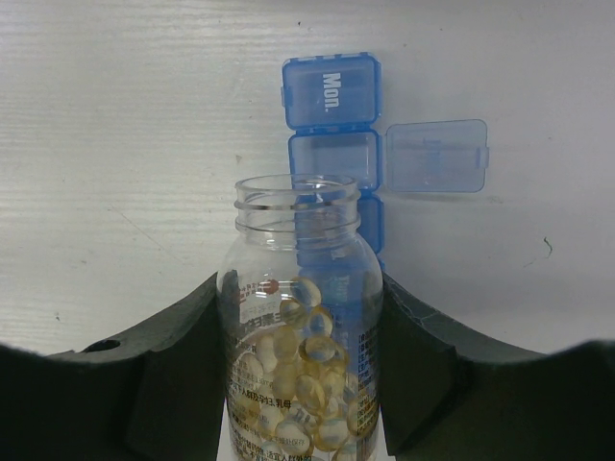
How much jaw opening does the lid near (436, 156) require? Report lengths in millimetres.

Something like 27 mm.

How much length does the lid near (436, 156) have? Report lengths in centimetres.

It comes to about 3.9 cm.

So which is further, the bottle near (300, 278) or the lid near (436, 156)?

The more distant is the lid.

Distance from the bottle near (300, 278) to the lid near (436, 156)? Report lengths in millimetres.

86 mm or so.

